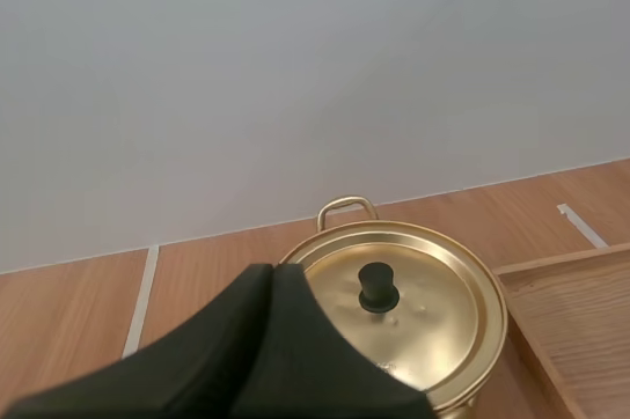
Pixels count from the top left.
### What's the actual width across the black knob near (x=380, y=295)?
Approximately 2.2 centimeters

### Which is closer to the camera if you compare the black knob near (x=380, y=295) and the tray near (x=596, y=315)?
The black knob

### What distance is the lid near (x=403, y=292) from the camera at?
Approximately 31.5 centimeters

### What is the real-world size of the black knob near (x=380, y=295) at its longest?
Approximately 3.4 centimeters

